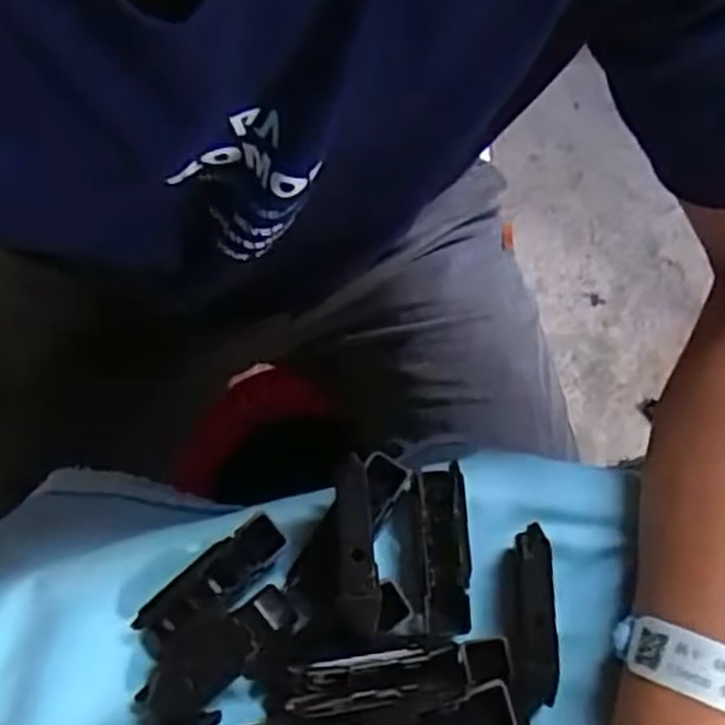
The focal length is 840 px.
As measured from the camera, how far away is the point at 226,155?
37.9 centimetres

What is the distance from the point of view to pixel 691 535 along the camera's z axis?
0.998 ft

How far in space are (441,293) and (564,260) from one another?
70.2cm

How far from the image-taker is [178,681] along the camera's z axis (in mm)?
325

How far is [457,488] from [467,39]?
173 millimetres

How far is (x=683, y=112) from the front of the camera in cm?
32.6

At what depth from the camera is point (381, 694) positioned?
0.318 metres

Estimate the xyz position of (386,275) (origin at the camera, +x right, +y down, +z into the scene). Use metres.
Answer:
(0.018, -0.064, 0.621)

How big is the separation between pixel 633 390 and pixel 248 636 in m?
1.002

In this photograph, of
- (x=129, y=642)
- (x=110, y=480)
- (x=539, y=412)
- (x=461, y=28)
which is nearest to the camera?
(x=461, y=28)

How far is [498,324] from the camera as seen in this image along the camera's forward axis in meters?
0.639

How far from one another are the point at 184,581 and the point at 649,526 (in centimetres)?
18.4

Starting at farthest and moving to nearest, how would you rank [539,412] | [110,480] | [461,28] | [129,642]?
1. [539,412]
2. [110,480]
3. [129,642]
4. [461,28]

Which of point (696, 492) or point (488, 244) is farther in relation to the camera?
point (488, 244)

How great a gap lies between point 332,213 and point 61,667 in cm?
24.2

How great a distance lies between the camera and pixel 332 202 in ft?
1.344

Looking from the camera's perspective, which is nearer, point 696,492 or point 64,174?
point 696,492

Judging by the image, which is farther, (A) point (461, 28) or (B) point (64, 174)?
(B) point (64, 174)

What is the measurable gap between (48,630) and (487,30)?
28.7 centimetres

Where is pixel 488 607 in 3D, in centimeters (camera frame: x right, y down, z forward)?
(5.0, 9.7, 33.4)

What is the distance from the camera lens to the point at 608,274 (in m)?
1.282

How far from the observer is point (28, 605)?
34.0 cm

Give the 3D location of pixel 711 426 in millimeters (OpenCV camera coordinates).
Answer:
(131, 24, 318)
